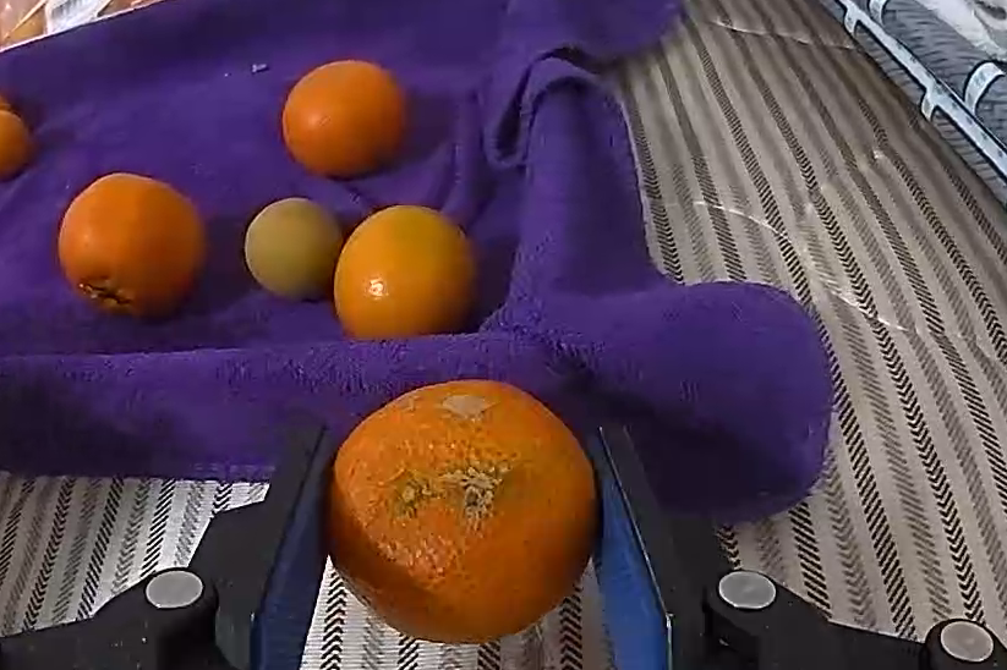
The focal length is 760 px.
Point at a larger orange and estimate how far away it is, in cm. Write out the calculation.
Pixel: (461, 490)
Opposite edges: (328, 511), (596, 511)
Size in the image = 596 − 328 = 268 px
Real size ≈ 3.7 cm
Depth = focal length × real size ÷ size in the image = 760 × 3.7 ÷ 268 = 10.5 cm
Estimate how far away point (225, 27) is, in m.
0.306
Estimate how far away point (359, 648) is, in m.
0.134
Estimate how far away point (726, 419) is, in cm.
13.3
